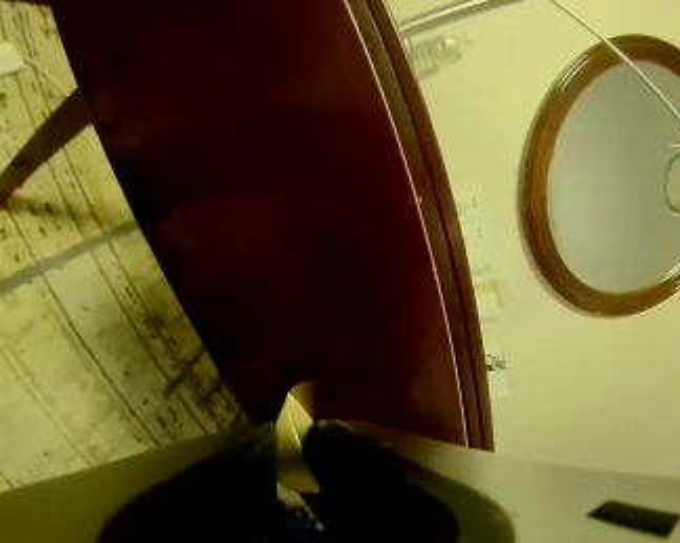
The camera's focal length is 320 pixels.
### Need depth of the surface at 70,393 from the camera. Tell me briefly.
Somewhere near 19.9 in.

### How far from the camera would you say the surface at 567,168 is? Tell me briefly.
I'd say 29.2 in.

### Give the depth of the surface at 443,131 relative to the camera. Tell me briefly.
It's roughly 29.8 in from the lens.

